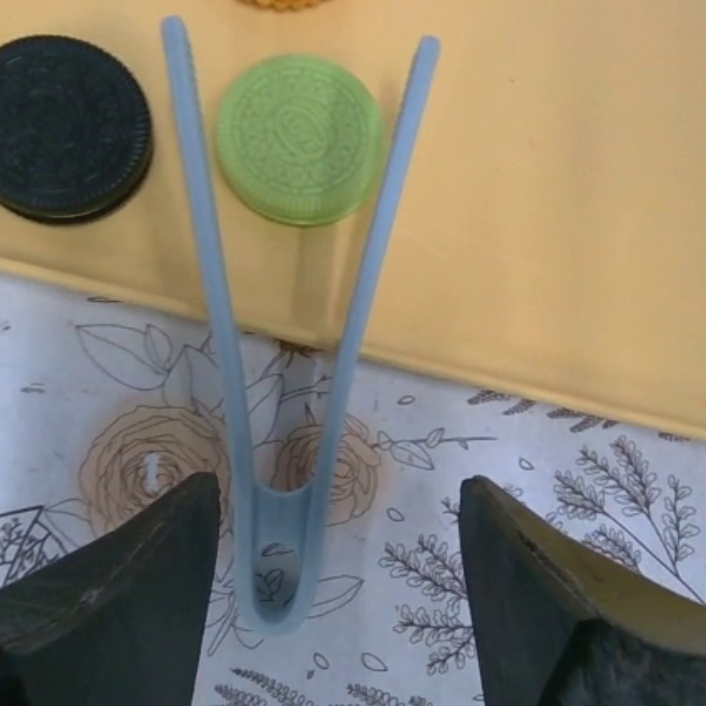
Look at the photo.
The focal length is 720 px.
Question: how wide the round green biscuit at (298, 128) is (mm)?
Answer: Roughly 44 millimetres.

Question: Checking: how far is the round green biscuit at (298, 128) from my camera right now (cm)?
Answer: Somewhere near 18.5 centimetres.

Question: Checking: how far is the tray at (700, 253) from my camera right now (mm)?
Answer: Depth: 203 millimetres.

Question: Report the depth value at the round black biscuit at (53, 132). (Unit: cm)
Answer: It's roughly 17.1 centimetres from the lens.

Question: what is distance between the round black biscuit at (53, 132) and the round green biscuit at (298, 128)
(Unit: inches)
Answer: Best guess: 2.4 inches.

